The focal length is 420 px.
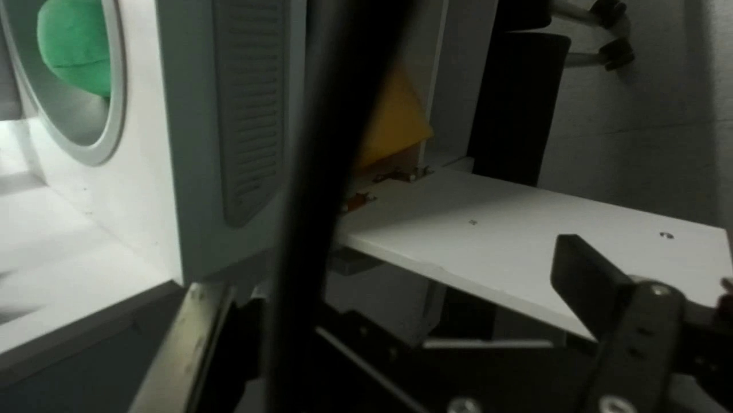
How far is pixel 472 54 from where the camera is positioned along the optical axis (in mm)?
467

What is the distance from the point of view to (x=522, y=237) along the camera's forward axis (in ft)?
1.001

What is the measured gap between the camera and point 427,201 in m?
0.368

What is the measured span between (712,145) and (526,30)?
534 millimetres

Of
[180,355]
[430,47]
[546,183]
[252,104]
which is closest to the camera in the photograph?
[180,355]

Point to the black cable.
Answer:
(320, 172)

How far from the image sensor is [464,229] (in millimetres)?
317

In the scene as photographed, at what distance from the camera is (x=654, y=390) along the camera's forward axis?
0.073m

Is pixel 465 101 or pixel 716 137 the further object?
pixel 716 137

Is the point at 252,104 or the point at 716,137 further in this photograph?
the point at 716,137

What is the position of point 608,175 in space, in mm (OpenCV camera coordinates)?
(519, -69, 905)

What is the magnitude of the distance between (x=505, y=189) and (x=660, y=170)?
64.5 centimetres

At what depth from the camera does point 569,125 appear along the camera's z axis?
0.927 m

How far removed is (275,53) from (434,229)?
16.7cm

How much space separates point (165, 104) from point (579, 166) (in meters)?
0.935

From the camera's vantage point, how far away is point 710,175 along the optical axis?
80.0cm

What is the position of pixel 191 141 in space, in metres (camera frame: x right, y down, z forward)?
(-0.086, -0.033, 0.207)

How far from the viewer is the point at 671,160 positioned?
2.723 feet
